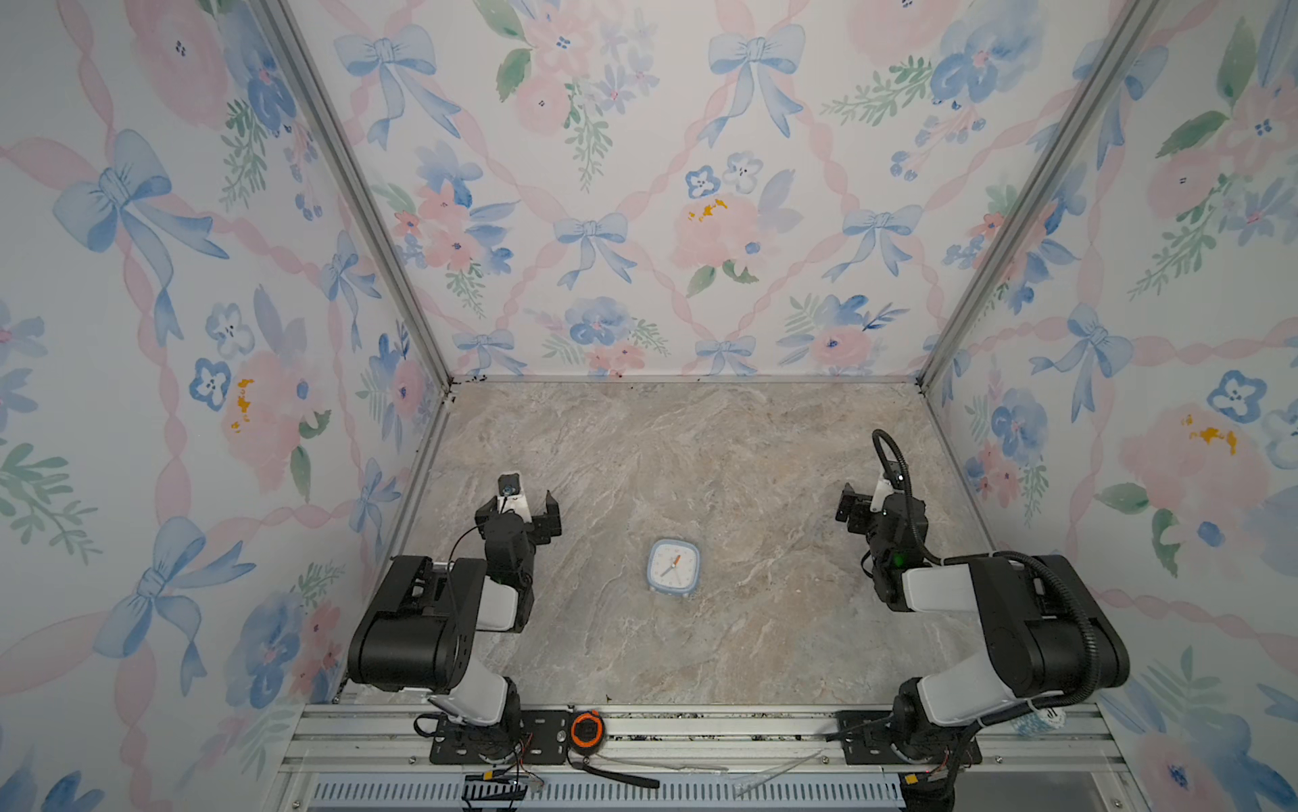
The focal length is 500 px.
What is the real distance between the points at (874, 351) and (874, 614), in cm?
62.9
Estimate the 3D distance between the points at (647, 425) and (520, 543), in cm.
48.8
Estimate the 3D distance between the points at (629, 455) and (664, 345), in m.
0.289
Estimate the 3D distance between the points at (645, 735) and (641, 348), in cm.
79.3
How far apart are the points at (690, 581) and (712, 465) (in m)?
0.284
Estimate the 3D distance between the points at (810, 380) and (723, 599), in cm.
61.3
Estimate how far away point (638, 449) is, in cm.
110.6
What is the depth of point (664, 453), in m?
1.102
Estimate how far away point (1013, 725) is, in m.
0.774
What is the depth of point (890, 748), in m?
0.746
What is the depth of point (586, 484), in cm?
105.1
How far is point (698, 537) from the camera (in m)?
0.974
